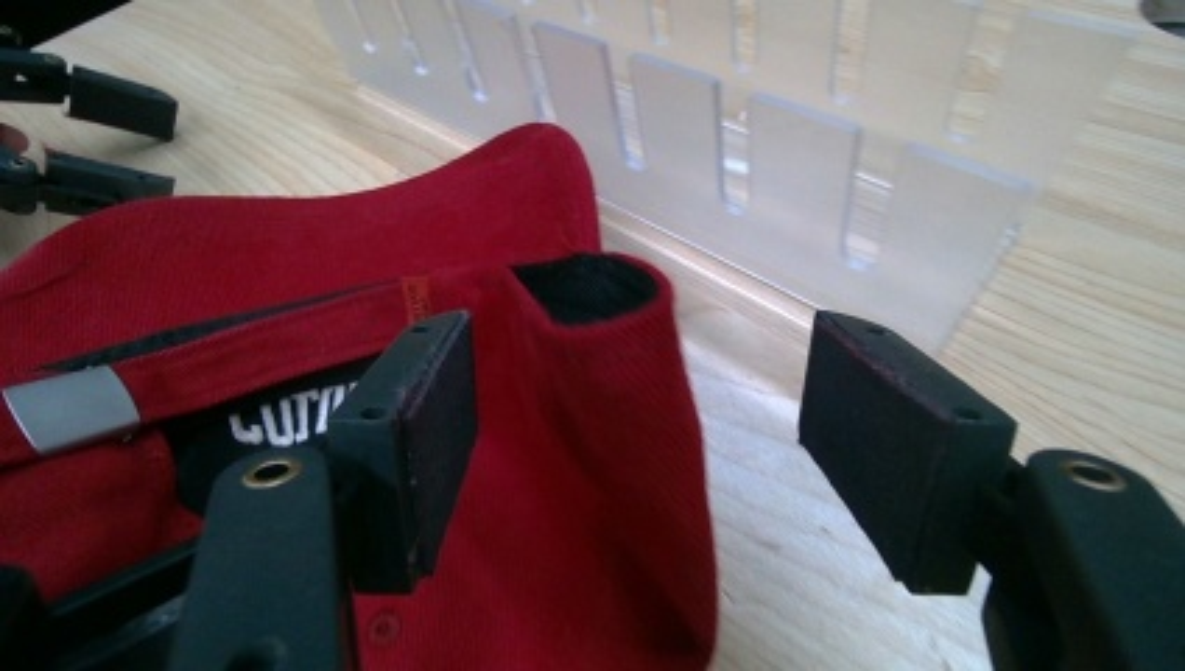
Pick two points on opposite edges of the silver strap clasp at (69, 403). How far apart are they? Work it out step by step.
Actual span: about 1.8 cm
Edges: (62, 375), (81, 442)
Apparent span = sqrt((81 - 62)^2 + (442 - 375)^2) = 70 px
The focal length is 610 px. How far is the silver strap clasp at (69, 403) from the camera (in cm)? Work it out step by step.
Depth = focal length * actual span / apparent span = 610 * 1.8 / 70 = 15.7 cm
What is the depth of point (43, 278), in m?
0.180
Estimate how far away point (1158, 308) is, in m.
0.174
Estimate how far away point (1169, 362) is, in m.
0.164
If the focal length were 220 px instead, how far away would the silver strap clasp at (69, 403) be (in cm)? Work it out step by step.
Depth = focal length * actual span / apparent span = 220 * 1.8 / 70 = 5.7 cm
